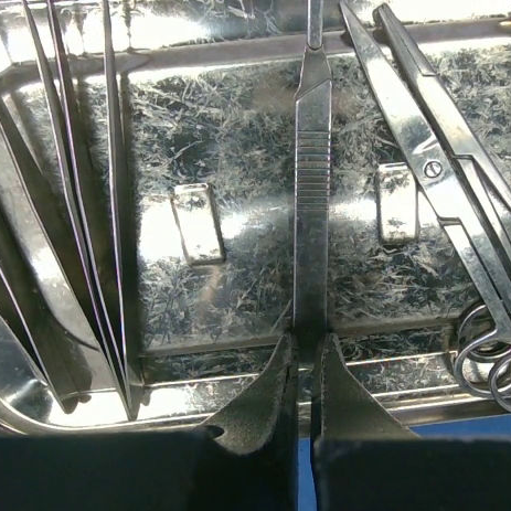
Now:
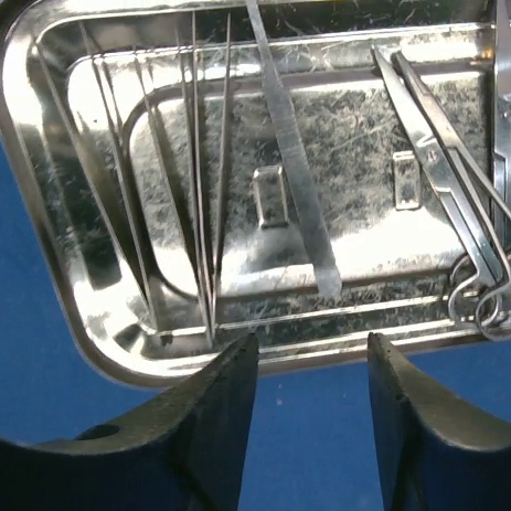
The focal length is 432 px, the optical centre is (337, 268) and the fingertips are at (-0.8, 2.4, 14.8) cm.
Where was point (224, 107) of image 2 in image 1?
[110, 96]
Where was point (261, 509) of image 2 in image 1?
out of view
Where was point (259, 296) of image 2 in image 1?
[196, 350]
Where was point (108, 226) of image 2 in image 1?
out of view
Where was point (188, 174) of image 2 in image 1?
[65, 196]
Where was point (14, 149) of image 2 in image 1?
out of view
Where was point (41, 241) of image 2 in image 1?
out of view
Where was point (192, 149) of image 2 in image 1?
[67, 160]
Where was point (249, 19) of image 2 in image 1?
out of view
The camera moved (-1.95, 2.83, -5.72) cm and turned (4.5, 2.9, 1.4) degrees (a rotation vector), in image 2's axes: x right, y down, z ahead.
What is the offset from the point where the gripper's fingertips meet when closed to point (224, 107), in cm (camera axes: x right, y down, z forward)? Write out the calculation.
In image 1: (110, 96)
Lens distortion: small
With the camera's turn undone = (110, 96) rotated by (-4.5, -2.9, -1.4) degrees = (84, 136)
Disparity in x = 84 − 224 = -140 px
Pixels from centre = 84 − 337 = -253 px
Depth = (focal length × move right − pixels from centre × move ahead) / disparity = (432 × (-1.95) − (-253) × (-5.72)) / (-140) = (-842.4 − 1447.16) / (-140) = -2289.56 / (-140) = 16.4 cm
Right of the camera = (x − centre x) × depth / focal length = (224 − 337) × 16.4 / 432 = -4.3 cm
Down from the camera = (y − centre y) × depth / focal length = (107 − 268) × 16.4 / 432 = -6.1 cm
From the fingertips = (right, down, depth) − fingertips = (-4.3, -6.1, 16.4) − (-0.8, 2.4, 14.8) = (-3.5, -8.5, 1.6) cm
Would closing now pinch that exact spot? no
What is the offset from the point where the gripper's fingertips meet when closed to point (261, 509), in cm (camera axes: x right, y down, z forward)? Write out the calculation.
In image 1: out of view, so can't triangulate
Depth ≈ 24.6 cm
Right of the camera ≈ -4.4 cm
Down from the camera ≈ 13.9 cm
From the fingertips = (right, down, depth) − fingertips = (-4.4, 13.9, 24.6) − (-0.8, 2.4, 14.8) = (-3.6, 11.5, 9.8) cm
Would closing now pinch that exact spot? no
